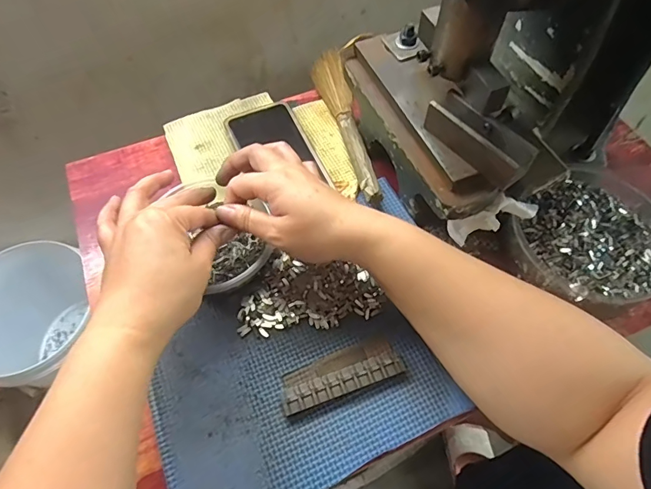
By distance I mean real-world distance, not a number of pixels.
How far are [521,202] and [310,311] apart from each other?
8.07 inches

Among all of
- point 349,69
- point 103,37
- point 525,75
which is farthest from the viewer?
point 103,37

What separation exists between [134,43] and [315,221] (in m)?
0.445

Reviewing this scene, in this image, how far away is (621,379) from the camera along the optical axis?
11.23 inches

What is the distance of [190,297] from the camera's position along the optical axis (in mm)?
289

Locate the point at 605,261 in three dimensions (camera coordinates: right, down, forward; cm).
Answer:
(23.8, 1.5, 36.7)

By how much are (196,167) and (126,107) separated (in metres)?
0.268

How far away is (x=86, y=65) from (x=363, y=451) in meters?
0.592

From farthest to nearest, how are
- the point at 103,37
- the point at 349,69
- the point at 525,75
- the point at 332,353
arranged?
the point at 103,37 > the point at 349,69 > the point at 525,75 > the point at 332,353

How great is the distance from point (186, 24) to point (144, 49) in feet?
0.223

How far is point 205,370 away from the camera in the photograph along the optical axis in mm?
354

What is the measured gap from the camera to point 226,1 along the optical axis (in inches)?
22.19

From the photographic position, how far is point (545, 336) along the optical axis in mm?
294

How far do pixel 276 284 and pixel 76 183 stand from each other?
0.850ft

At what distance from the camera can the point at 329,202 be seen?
0.311 m

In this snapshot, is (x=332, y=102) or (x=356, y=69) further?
(x=332, y=102)

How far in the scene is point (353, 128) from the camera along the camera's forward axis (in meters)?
0.468

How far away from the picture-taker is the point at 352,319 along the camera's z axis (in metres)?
0.371

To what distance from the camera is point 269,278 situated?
0.387 m

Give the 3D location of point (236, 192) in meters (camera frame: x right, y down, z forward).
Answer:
(-0.070, -0.040, 0.340)

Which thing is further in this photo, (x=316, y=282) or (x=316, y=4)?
(x=316, y=4)

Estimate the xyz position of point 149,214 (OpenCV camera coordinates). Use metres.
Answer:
(-0.116, -0.020, 0.286)

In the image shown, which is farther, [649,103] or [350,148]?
[649,103]
